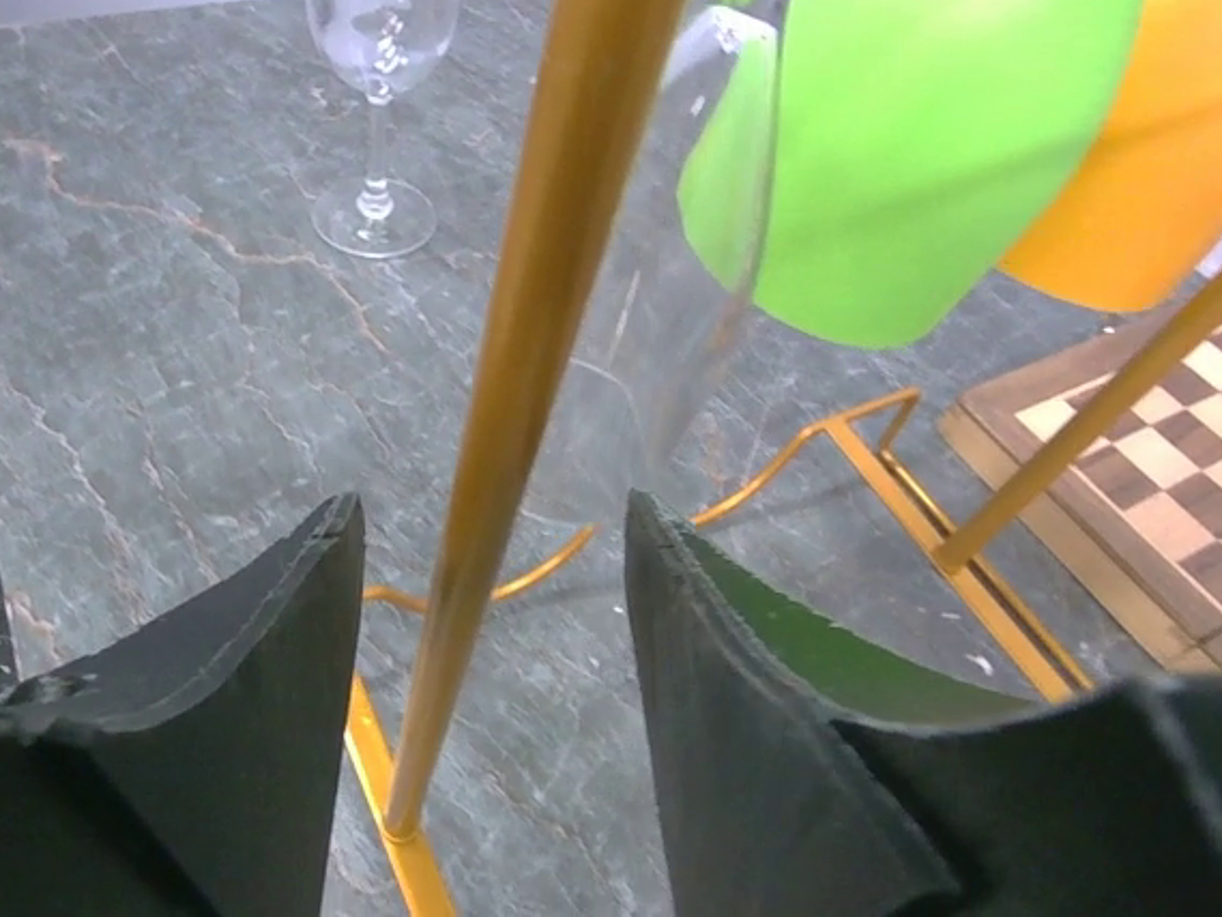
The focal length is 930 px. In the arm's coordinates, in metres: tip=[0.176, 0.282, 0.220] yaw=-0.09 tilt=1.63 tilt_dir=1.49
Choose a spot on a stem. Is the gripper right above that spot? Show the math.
Stem: pixel (376, 198)
Where the gripper would land: (415, 873)
Error right in the image ≈ -0.044 m
Error up in the image ≈ 0.346 m
Image right, in the arm's axes = (cos(yaw), sin(yaw)) = (cos(-0.09), sin(-0.09)) = (0.996, -0.090)
Image up, in the arm's axes = (-sin(yaw), cos(yaw)) = (0.090, 0.996)
Move = error right * image right + error up * image up = -0.044 * (0.996, -0.090) + 0.346 * (0.090, 0.996) = (-0.013, 0.349) m
Goal = tip + move = (0.176, 0.282) + (-0.013, 0.349) = (0.163, 0.631) m
Length of the move = sqrt((-0.013)^2 + 0.349^2) = 0.349 m
Lined up (within 0.02 m)? 0.349 >= 0.02, so no
